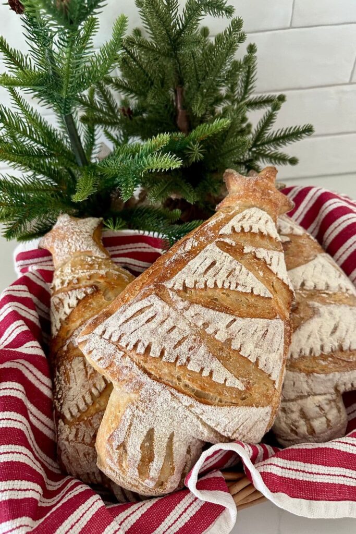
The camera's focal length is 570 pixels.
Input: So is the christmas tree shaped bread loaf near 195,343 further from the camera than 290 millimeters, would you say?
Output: yes
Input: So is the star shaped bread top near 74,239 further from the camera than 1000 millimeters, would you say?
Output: no
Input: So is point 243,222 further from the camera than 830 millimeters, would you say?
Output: no
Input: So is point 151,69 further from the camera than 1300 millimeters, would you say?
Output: no
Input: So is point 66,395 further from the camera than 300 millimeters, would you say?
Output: yes
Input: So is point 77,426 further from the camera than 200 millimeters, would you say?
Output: yes
